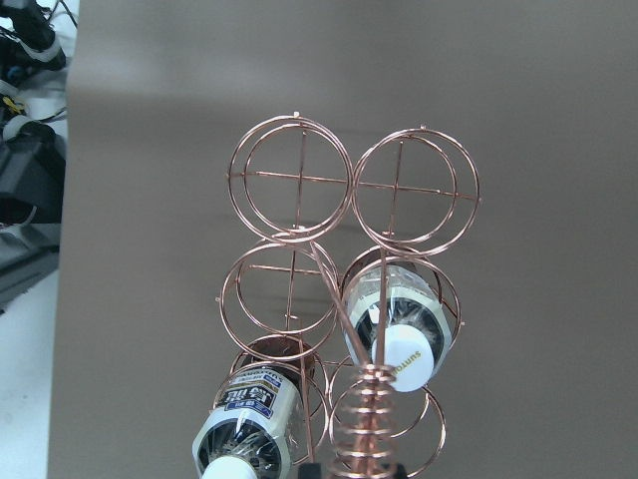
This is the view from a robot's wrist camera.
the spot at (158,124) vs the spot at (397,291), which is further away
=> The spot at (158,124)
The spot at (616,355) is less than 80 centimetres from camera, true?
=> Yep
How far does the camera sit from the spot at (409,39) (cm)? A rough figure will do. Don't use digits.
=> Forty-seven centimetres
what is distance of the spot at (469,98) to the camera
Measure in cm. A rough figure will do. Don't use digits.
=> Forty-seven centimetres
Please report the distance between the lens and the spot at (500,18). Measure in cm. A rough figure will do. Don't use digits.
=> Forty-seven centimetres
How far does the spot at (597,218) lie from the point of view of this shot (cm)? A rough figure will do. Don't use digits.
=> Forty-seven centimetres
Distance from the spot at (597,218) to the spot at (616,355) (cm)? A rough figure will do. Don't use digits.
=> Fourteen centimetres
